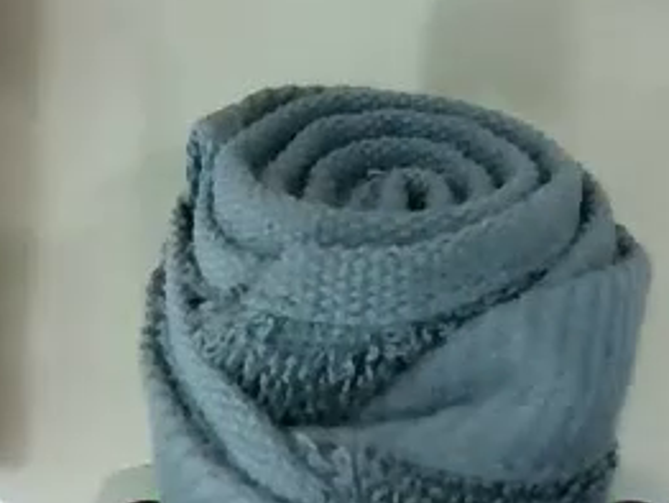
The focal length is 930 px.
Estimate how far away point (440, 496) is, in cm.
9.1
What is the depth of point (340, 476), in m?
0.089
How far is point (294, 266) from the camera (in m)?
0.094
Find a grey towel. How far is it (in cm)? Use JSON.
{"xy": [399, 294], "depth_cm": 9.3}
